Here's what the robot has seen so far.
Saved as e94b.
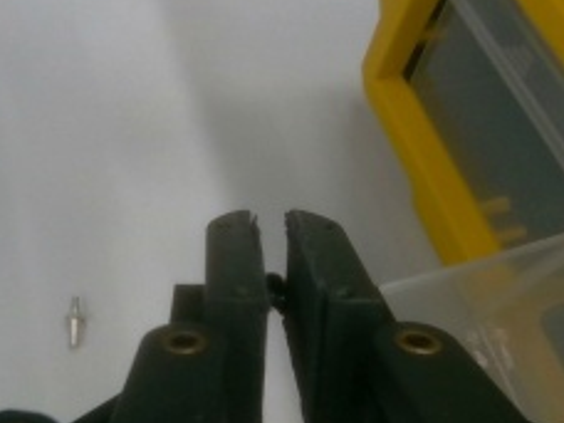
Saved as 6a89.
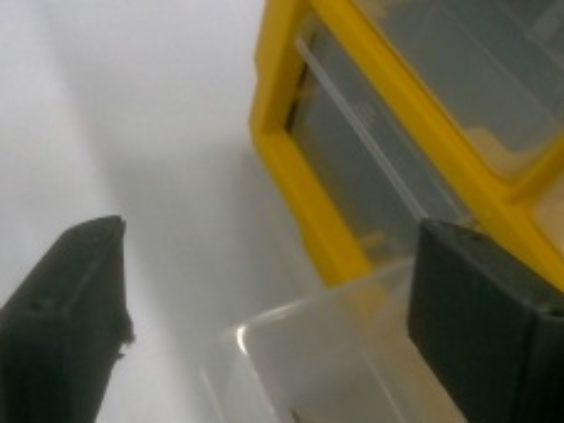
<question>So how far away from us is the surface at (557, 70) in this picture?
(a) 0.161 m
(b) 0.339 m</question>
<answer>(a) 0.161 m</answer>
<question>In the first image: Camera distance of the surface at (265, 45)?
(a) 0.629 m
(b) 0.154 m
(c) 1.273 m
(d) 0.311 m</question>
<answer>(d) 0.311 m</answer>
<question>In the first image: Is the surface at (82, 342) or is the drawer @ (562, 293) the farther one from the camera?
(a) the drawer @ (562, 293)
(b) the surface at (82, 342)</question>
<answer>(b) the surface at (82, 342)</answer>
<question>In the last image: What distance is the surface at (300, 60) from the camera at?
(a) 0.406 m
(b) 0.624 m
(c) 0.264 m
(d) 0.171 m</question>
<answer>(c) 0.264 m</answer>
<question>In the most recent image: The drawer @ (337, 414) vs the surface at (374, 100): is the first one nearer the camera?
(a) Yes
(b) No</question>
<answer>(b) No</answer>
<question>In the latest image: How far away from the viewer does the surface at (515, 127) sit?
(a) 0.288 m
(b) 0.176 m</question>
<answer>(b) 0.176 m</answer>
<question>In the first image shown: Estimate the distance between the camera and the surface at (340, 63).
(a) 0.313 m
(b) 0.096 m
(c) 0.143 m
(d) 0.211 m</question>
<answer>(a) 0.313 m</answer>
